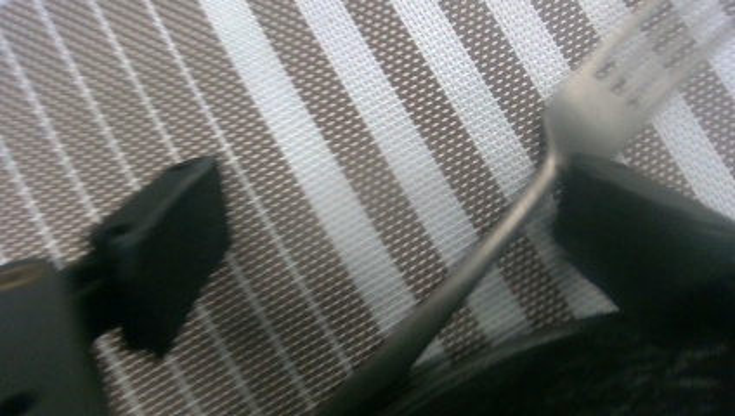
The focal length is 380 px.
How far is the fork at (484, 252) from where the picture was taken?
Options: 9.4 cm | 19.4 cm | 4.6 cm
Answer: 9.4 cm
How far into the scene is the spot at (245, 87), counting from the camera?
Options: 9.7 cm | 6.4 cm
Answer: 9.7 cm
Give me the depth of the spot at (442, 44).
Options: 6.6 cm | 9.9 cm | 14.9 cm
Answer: 9.9 cm
